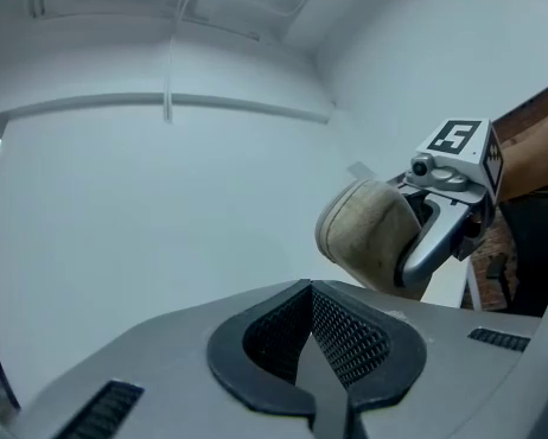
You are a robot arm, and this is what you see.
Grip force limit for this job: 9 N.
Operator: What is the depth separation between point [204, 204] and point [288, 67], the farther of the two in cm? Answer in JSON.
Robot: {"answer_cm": 57.8}
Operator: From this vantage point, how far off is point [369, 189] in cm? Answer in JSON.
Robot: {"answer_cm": 10.9}
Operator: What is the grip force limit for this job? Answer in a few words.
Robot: 9 N
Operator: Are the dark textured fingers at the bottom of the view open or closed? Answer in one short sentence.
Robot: The fingers look closed, with their tips together.
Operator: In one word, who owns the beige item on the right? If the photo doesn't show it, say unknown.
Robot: Unknown
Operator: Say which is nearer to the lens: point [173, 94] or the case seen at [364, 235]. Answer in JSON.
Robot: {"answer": "case seen at [364, 235]"}
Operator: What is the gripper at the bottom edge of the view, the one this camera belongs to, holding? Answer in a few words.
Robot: Nothing
